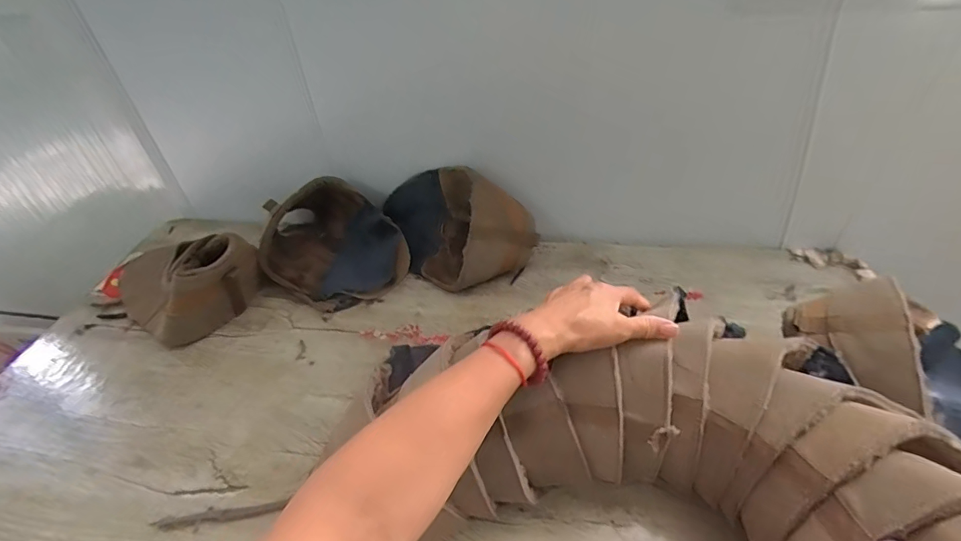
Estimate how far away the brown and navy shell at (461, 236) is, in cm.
71.3
